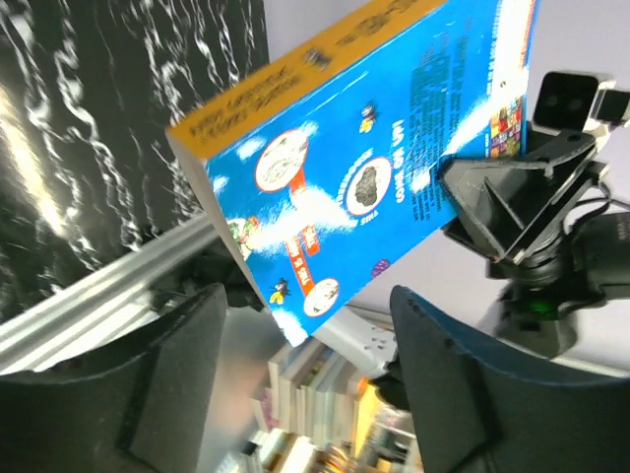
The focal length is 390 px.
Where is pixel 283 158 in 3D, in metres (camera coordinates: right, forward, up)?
(-0.012, 0.142, 0.030)

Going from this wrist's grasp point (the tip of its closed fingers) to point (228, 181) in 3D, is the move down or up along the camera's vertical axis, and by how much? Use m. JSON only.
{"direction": "up", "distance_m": 0.039}

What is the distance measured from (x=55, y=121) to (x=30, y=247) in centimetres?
13.0

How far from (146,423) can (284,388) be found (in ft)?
2.550

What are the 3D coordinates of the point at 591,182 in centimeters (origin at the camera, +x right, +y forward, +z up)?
(18.4, 25.4, 3.8)

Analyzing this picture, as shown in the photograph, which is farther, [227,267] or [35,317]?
[227,267]

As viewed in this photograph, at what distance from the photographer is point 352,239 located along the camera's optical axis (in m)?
0.193

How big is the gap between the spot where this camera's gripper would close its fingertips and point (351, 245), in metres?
0.053

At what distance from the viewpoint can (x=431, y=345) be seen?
0.333ft

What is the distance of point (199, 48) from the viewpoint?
1.791 ft

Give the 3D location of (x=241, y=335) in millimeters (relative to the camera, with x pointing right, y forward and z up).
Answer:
(-147, 755, -188)

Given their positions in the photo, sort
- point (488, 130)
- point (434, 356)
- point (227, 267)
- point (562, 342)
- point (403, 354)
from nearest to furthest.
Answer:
1. point (434, 356)
2. point (403, 354)
3. point (488, 130)
4. point (562, 342)
5. point (227, 267)

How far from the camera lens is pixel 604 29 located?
1.717 feet

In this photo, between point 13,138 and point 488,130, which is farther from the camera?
point 13,138

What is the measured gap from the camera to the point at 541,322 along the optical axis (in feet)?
1.121

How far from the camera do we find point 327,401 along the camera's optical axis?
0.761 meters

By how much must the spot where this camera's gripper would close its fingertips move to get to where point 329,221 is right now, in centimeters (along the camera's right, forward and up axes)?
(0.8, 2.7, 2.8)

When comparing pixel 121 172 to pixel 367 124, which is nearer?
pixel 367 124

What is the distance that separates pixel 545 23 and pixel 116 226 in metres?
0.651

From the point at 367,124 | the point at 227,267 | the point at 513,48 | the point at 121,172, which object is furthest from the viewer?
the point at 227,267

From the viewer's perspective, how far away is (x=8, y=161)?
0.352 metres

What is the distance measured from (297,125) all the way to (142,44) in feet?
1.410

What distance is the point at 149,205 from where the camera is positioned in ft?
1.666

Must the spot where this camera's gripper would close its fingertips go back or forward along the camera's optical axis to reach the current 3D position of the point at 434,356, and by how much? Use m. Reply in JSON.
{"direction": "back", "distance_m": 0.049}

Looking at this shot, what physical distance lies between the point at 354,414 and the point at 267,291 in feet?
2.190

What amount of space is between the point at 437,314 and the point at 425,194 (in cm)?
11.4

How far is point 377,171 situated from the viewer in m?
0.178
